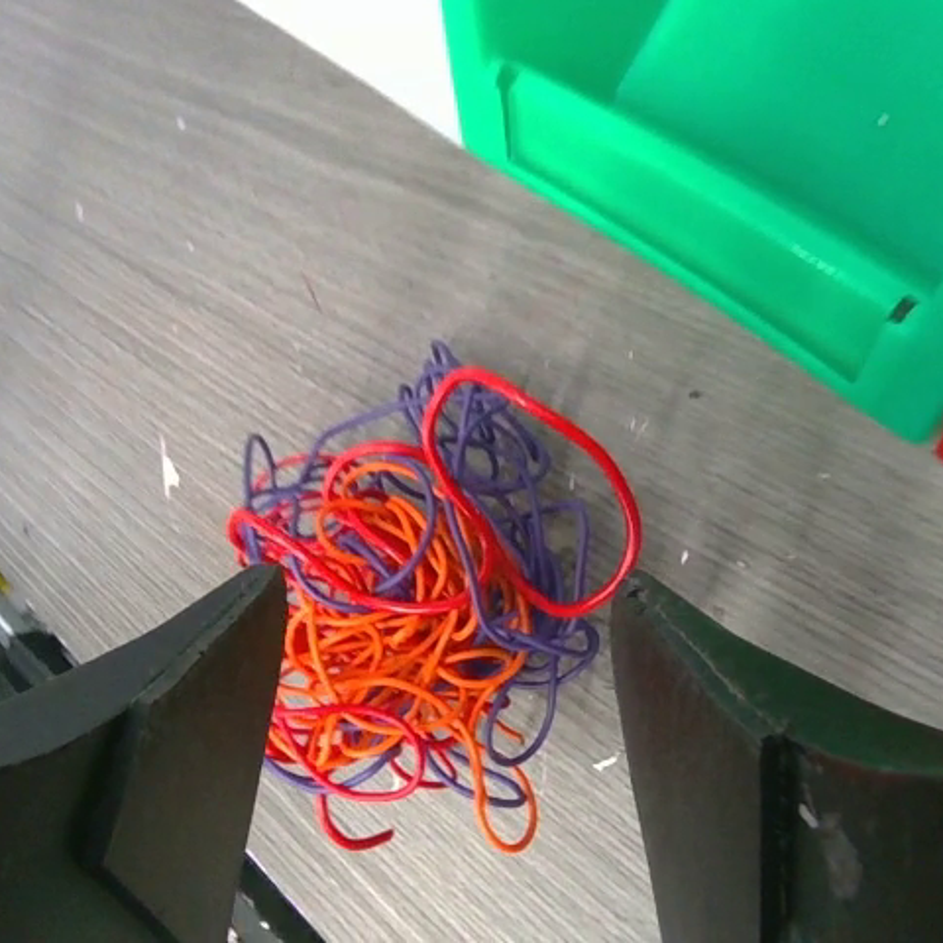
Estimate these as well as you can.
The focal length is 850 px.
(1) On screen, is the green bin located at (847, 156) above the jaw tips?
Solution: yes
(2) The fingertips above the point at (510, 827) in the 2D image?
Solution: yes
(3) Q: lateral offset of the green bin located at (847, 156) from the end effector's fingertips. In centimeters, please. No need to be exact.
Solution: right 8 cm
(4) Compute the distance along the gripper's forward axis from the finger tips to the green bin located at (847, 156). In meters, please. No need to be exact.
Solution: 0.08 m
